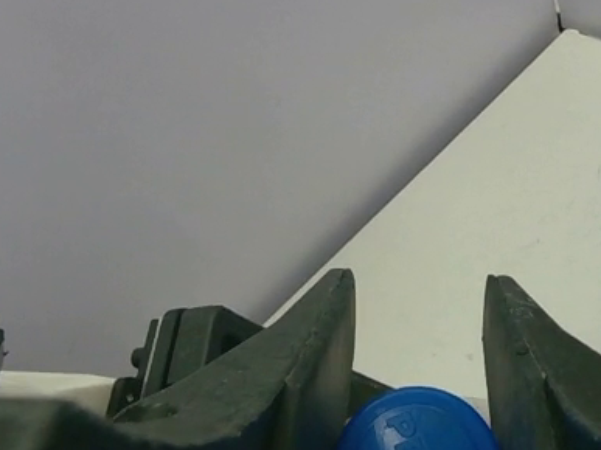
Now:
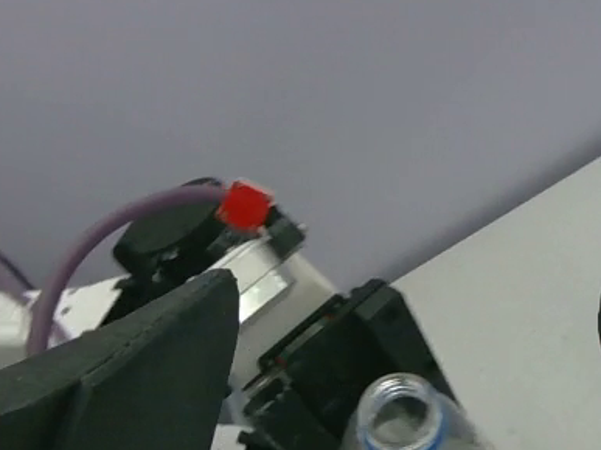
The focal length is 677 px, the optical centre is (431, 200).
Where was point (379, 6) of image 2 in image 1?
[196, 30]
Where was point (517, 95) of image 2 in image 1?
[365, 95]
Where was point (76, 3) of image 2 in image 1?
out of view
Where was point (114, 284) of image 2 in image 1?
out of view
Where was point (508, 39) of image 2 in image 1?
[347, 38]
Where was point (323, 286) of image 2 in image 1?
moved
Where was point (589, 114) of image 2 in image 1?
[439, 97]
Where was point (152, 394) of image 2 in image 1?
on the gripper
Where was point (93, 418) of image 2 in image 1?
on the gripper
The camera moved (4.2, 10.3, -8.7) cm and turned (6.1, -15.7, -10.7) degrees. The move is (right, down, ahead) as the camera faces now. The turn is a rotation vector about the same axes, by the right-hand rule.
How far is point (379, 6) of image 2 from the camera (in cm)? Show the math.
Match in image 1: (196, 30)
Lens distortion: small
Without the rotation = (196, 30) rotated by (-6.1, 15.7, 10.7) degrees = (418, 90)
Parallax in y = 90 − 6 = 84 px
Pixels from centre = 90 − 200 = -110 px
Depth = (focal length × move down − pixels from centre × move ahead) ÷ parallax = (677 × 10.3 − (-110) × (-8.7)) ÷ 84 = (6973.1 − 957) ÷ 84 = 6016.1 ÷ 84 = 71.6 cm
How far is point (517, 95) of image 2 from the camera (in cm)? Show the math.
Match in image 1: (365, 95)
Lens distortion: small
Without the rotation = (365, 95) rotated by (-6.1, 15.7, 10.7) degrees = (565, 174)
Parallax in y = 174 − 95 = 79 px
Pixels from centre = 174 − 200 = -26 px
Depth = (focal length × move down − pixels from centre × move ahead) ÷ parallax = (677 × 10.3 − (-26) × (-8.7)) ÷ 79 = (6973.1 − 226.2) ÷ 79 = 6746.9 ÷ 79 = 85.4 cm
